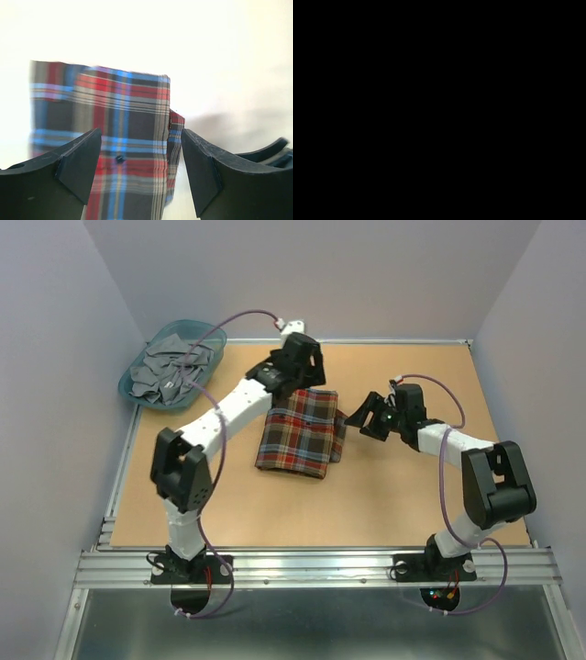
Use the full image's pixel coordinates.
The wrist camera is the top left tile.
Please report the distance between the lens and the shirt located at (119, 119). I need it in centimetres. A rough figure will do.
29 cm

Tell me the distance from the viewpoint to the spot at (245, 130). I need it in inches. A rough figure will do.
16 in

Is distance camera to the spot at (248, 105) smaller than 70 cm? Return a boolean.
True

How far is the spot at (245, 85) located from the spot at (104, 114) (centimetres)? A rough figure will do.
32 cm

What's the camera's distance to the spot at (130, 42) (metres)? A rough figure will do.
0.34 m

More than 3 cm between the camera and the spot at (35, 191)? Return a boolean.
True

